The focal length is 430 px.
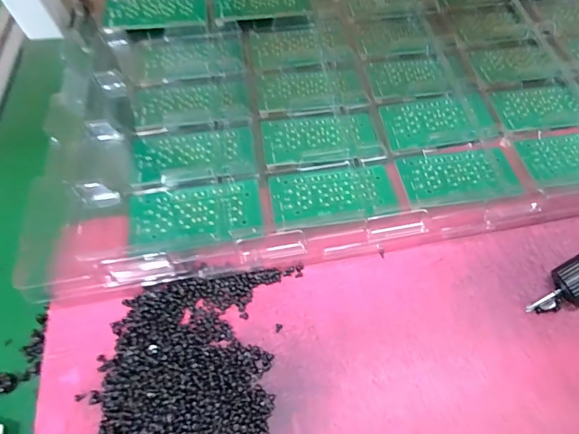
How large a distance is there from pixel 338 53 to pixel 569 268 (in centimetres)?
31.9

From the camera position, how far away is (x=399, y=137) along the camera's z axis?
40.3cm

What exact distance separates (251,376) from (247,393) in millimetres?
12

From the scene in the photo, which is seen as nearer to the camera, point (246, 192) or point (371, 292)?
point (371, 292)

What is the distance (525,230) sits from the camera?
344 mm

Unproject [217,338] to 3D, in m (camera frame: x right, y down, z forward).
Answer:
(-0.051, 0.091, 0.327)

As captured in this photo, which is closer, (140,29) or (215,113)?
(215,113)

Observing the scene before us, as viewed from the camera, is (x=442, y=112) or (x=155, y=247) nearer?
(x=155, y=247)

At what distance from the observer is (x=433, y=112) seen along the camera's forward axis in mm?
413

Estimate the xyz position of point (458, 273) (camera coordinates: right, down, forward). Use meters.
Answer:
(0.139, 0.047, 0.330)

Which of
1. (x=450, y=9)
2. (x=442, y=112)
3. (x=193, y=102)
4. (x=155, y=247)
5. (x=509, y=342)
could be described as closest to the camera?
(x=509, y=342)

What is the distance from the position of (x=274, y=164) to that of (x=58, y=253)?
0.602ft

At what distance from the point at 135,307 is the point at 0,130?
0.26 meters

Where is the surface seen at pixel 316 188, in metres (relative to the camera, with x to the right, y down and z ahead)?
(0.026, -0.024, 0.380)

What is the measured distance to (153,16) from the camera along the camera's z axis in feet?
1.69

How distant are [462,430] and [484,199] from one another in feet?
0.62

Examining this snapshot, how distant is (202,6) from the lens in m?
0.52

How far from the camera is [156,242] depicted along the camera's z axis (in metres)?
0.36

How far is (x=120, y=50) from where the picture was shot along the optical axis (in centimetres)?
49.8

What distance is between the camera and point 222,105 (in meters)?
0.44

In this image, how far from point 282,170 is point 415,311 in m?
0.17

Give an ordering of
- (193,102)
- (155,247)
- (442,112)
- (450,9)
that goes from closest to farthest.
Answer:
(155,247) < (442,112) < (193,102) < (450,9)

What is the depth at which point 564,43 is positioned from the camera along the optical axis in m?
0.45
